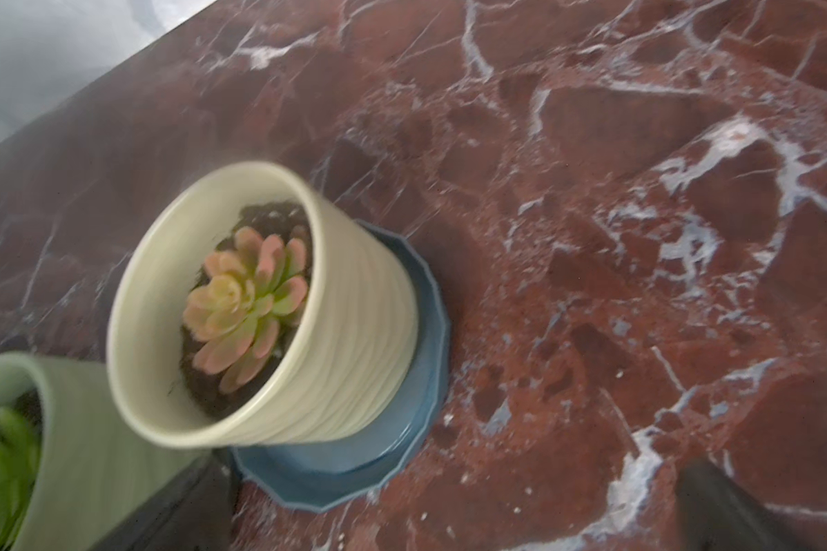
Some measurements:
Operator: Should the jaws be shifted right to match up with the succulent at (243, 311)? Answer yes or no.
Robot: No.
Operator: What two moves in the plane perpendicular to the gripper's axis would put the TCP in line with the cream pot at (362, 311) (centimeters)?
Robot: 3.6cm left, then 2.8cm down.
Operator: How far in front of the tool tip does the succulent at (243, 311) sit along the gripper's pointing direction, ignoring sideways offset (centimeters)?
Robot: 8.4cm.
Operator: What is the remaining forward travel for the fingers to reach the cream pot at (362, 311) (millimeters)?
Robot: 87mm.
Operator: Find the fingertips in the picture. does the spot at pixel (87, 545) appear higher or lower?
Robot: Lower.
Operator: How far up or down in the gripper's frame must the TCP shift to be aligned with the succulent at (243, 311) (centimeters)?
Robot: 2.6cm down.
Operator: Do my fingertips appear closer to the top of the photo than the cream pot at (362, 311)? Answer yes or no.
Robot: No.
